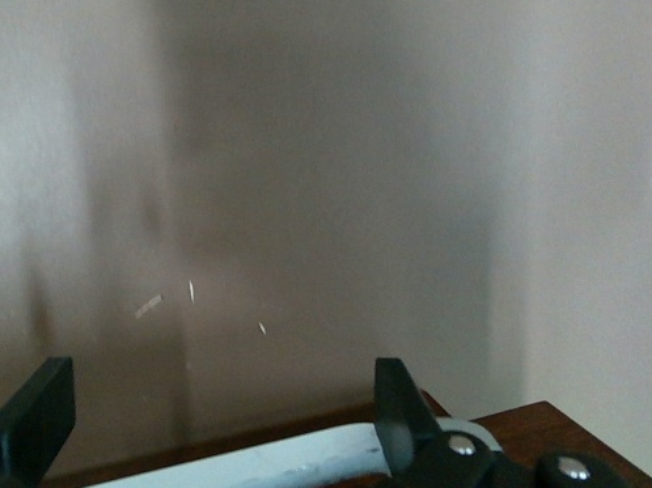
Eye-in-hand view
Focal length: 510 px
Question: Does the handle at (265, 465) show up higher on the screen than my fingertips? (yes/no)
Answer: no

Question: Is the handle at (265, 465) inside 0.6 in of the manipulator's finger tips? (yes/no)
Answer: no

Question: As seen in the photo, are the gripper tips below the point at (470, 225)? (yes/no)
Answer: yes

